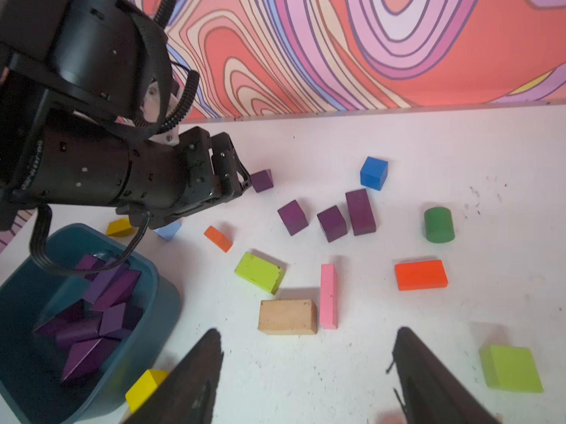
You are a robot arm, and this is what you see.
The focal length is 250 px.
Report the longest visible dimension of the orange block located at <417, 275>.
2.1 inches
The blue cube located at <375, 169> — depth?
13.9 inches
